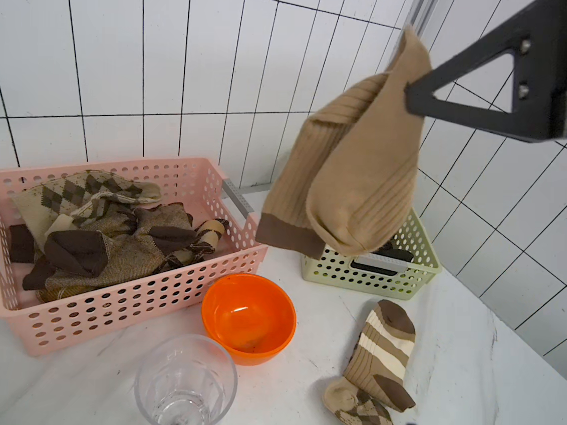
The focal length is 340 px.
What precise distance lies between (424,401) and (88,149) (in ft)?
1.830

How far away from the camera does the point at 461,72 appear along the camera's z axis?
21.2 cm

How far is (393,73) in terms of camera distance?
234 millimetres

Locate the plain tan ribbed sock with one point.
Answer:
(349, 180)

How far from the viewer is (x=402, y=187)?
0.249m

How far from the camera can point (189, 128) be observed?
0.557 m

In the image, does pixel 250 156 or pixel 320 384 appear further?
pixel 250 156

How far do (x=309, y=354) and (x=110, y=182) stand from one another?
33.9 centimetres

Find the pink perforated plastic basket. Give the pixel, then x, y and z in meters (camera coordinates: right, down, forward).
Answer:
[115,305], at (-0.177, 0.092, 0.344)

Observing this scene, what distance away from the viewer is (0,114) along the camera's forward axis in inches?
15.51

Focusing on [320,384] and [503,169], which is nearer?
[320,384]

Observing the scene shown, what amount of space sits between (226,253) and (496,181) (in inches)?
20.12

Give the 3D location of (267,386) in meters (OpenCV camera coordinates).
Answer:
(-0.018, 0.191, 0.377)

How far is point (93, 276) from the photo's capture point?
365 millimetres

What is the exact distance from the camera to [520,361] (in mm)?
535

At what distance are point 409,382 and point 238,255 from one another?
0.927ft

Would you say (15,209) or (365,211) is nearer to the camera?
(365,211)

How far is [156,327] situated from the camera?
388 millimetres

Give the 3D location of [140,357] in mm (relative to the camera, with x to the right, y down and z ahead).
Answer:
(-157, 150, 357)
